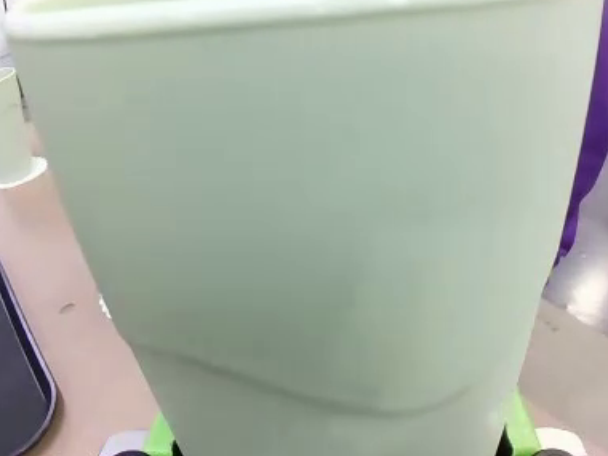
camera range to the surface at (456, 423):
7.8 cm
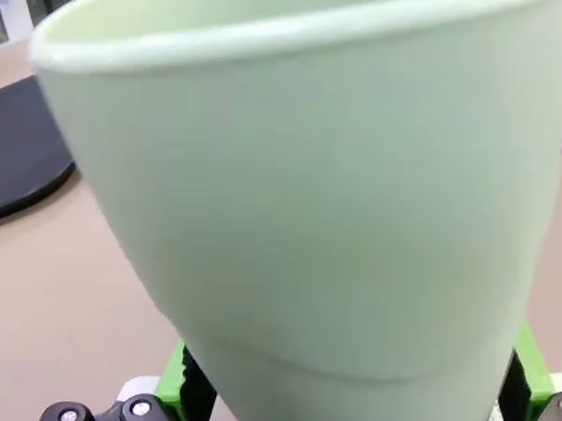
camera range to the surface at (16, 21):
348.6 cm
